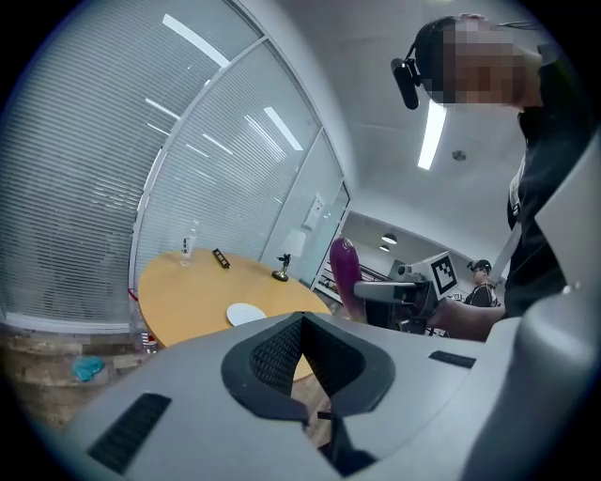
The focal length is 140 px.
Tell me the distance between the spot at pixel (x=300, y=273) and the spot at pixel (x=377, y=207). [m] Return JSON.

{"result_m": 2.20}

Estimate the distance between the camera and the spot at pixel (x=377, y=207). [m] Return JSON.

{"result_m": 2.89}

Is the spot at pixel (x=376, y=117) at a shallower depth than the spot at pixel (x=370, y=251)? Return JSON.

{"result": true}

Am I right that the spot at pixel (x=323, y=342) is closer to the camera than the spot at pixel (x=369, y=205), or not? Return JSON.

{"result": true}

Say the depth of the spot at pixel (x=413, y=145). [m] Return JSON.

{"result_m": 1.72}

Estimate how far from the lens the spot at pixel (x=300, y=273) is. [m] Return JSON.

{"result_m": 2.46}

